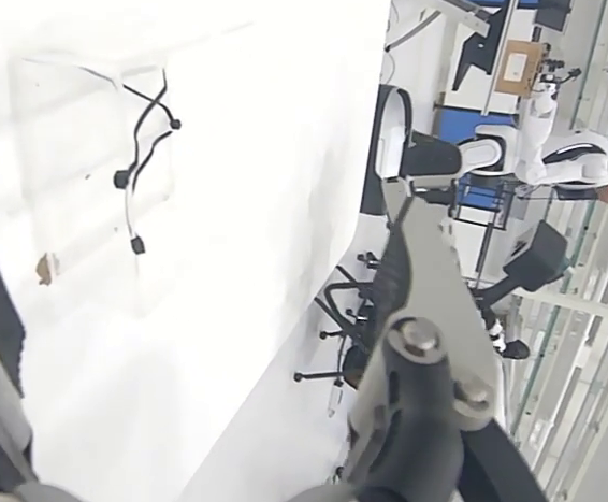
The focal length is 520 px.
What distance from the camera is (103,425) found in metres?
0.255

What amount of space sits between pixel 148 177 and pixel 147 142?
0.72 inches

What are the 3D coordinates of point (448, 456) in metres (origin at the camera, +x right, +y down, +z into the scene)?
(0.020, 0.029, 0.081)

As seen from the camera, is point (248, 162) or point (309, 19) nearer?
point (248, 162)

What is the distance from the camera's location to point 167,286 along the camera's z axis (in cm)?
28.3

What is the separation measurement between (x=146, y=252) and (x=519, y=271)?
13.61 inches

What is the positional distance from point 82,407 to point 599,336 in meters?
6.336

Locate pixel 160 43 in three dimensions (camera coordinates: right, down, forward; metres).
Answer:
(-0.062, -0.093, 0.216)

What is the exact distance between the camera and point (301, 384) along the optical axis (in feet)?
10.770

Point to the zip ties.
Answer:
[144,141]

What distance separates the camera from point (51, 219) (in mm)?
180

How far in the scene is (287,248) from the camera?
0.482 meters

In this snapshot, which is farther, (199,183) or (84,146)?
(199,183)

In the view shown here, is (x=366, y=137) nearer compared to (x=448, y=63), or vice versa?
(x=366, y=137)

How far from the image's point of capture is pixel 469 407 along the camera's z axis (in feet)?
0.299

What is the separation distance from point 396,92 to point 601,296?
4.329 meters

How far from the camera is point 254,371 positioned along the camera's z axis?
481 millimetres

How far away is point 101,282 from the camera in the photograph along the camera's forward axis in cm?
22.2
